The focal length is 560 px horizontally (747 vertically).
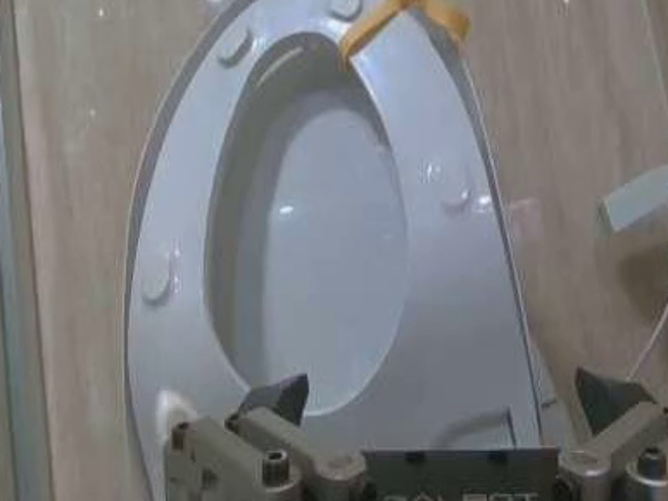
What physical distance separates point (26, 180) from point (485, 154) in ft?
2.806

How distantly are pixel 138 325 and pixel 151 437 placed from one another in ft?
0.261

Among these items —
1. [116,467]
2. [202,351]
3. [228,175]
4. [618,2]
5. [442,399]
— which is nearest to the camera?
[442,399]

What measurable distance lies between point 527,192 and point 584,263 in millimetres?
112

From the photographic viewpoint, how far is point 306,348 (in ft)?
1.932

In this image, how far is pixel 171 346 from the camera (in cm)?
55.1

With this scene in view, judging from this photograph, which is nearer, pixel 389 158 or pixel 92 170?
pixel 389 158

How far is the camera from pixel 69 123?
1018 mm

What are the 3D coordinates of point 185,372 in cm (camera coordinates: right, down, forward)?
(-13.4, 8.3, 54.3)

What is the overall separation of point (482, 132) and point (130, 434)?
394mm

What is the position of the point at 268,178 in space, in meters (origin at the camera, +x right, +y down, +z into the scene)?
(-0.071, -0.060, 0.639)

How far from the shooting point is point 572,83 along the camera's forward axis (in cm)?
77.7

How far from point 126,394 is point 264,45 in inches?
11.77

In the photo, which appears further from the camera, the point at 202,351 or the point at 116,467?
the point at 116,467

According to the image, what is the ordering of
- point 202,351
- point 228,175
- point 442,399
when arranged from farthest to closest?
point 228,175 > point 202,351 > point 442,399

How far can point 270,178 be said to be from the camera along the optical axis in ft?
2.099

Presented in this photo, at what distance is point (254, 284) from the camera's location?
2.014 feet

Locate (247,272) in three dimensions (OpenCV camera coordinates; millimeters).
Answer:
(-89, 16, 612)

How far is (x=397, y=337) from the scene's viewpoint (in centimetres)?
48.1

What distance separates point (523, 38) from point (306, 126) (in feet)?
1.254

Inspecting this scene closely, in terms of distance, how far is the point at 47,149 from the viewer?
1.025 metres

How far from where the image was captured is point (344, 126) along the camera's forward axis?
0.628 m

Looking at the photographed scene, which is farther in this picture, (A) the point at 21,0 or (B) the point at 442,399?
(A) the point at 21,0
